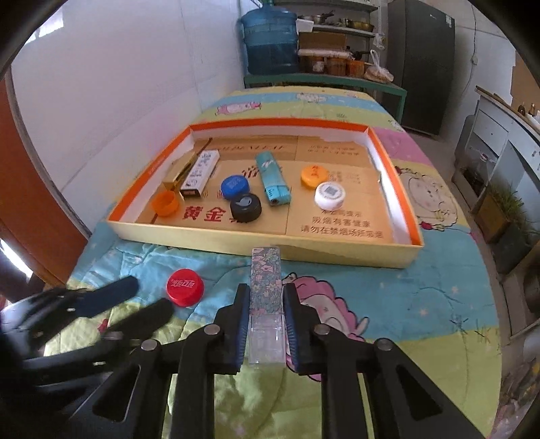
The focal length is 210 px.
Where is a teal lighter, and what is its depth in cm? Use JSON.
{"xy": [272, 182], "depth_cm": 20.8}
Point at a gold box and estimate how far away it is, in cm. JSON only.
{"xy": [178, 175], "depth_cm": 23.0}
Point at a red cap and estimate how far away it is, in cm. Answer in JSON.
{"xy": [185, 287], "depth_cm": 14.9}
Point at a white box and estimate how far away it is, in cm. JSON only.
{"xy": [200, 173], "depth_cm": 23.3}
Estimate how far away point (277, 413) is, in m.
0.097
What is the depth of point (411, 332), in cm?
11.8
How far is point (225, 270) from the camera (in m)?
0.168
